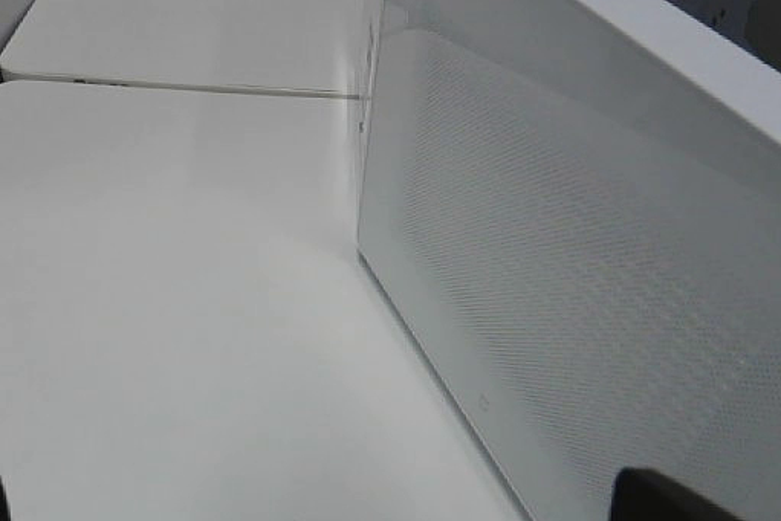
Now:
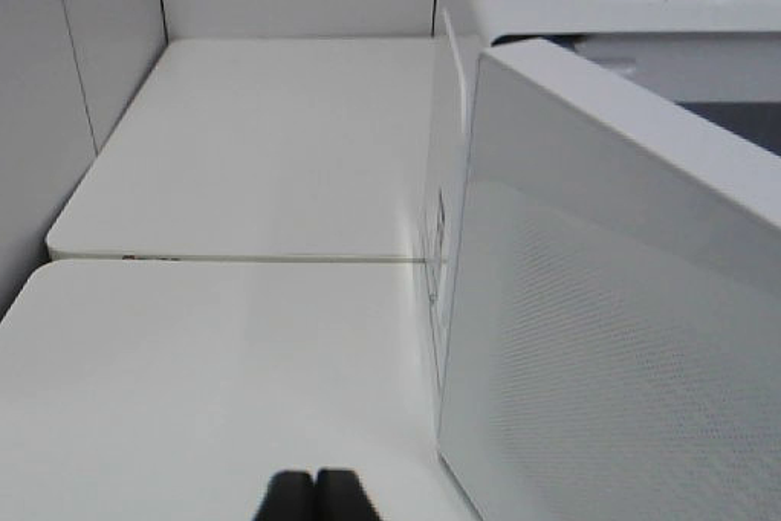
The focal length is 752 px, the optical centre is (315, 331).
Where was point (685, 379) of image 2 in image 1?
[529, 141]
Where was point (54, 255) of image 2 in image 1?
[7, 76]
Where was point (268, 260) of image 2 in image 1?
[214, 91]
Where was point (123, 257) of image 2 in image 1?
[73, 80]
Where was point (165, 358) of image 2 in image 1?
[120, 169]
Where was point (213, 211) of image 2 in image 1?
[161, 43]
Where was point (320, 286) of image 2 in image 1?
[262, 115]
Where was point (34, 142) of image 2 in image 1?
out of view
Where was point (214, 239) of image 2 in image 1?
[163, 68]
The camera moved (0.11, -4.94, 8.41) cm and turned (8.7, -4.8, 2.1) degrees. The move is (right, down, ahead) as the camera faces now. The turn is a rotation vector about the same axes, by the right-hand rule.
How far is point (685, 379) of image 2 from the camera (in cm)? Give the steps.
In image 1: (529, 141)
Lens distortion: small
Without the rotation = (529, 141) rotated by (-8.7, 4.8, -2.1) degrees = (587, 247)
Disparity in y = 247 - 379 = -132 px
Pixels from centre = 247 - 331 = -84 px
Depth = (focal length * move down - pixels from centre * move ahead) / disparity = (752 * (-4.94) - (-84) * 8.41) / (-132) = (-3714.88 - (-706.44)) / (-132) = -3008.44 / (-132) = 22.8 cm
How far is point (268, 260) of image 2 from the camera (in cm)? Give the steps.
In image 1: (214, 91)
Lens distortion: small
Without the rotation = (214, 91) rotated by (-8.7, 4.8, -2.1) degrees = (274, 216)
Disparity in y = 216 - 260 = -44 px
Pixels from centre = 216 - 331 = -115 px
Depth = (focal length * move down - pixels from centre * move ahead) / disparity = (752 * (-4.94) - (-115) * 8.41) / (-44) = (-3714.88 - (-967.15)) / (-44) = -2747.73 / (-44) = 62.4 cm
